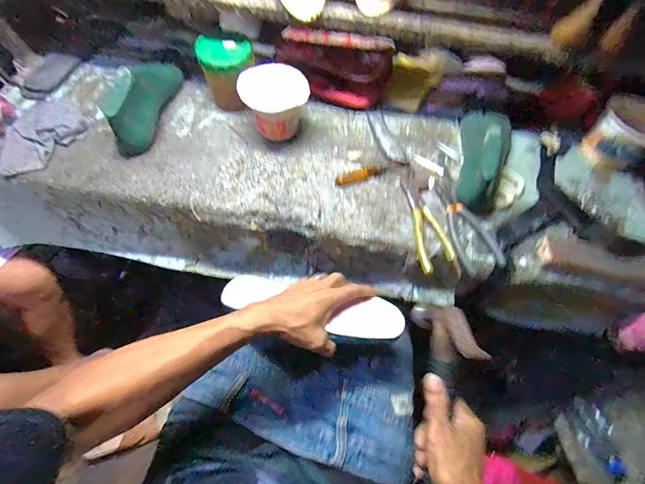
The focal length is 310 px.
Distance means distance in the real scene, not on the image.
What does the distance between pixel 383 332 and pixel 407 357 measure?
0.126 m

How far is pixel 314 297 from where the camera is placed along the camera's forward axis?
0.434 m

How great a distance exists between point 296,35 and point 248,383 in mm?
670

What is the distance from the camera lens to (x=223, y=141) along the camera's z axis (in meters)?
0.570

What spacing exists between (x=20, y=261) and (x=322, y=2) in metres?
0.769

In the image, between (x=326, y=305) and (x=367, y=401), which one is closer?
(x=326, y=305)

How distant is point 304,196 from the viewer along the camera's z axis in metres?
0.527

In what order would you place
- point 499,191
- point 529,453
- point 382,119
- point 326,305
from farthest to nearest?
point 529,453 > point 382,119 > point 499,191 > point 326,305

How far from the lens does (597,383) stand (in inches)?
28.91

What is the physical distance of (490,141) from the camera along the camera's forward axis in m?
0.479

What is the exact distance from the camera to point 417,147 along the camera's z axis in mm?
592

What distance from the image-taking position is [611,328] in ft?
1.845

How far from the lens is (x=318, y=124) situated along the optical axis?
0.613 m

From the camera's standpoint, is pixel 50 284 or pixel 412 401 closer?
pixel 412 401

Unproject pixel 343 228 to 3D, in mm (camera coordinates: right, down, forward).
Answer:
(33, -21, 500)

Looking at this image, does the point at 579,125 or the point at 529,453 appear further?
the point at 529,453

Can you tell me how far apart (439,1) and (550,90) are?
289 millimetres

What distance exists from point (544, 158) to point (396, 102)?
11.77 inches

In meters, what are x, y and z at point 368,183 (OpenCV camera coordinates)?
(0.080, -0.101, 0.544)

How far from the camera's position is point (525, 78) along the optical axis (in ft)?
2.067

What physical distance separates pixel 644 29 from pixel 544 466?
984 mm

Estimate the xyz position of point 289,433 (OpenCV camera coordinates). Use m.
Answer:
(-0.050, 0.294, 0.482)

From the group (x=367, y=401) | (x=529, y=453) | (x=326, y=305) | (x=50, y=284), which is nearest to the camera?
(x=326, y=305)
